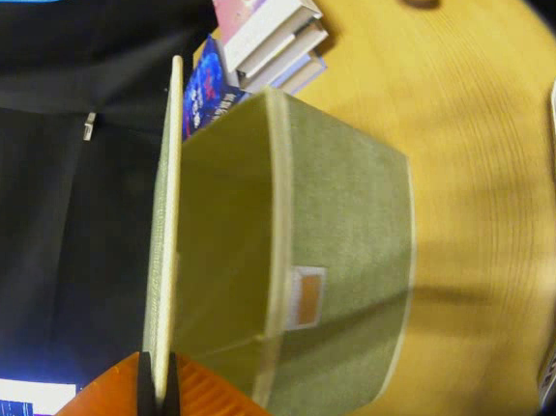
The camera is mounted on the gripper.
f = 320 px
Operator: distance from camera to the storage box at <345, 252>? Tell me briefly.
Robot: In camera coordinates, the storage box at <345, 252> has a depth of 209 millimeters.
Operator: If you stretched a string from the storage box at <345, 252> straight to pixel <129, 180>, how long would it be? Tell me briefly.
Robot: The storage box at <345, 252> and pixel <129, 180> sit about 895 millimeters from each other.
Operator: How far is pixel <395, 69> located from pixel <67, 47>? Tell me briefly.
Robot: Taking depth into account, pixel <395, 69> and pixel <67, 47> are 808 millimeters apart.
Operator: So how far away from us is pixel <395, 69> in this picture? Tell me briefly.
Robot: The camera sees pixel <395, 69> at a depth of 307 millimeters.
